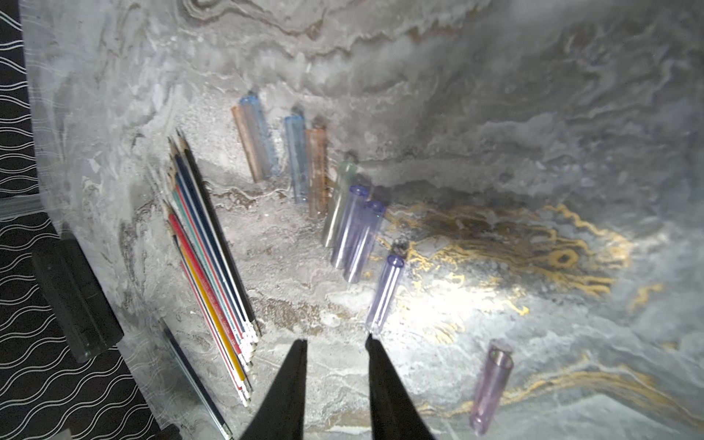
Operator: if the hand moves 1 inch straight ahead, does it still fall short of the purple cover at pixel [384, 293]
Reply YES or NO.
Robot: YES
Operator: L/R offset to the purple cover at pixel [384, 293] from the tips (inches)?
Robot: right 1.0 inches
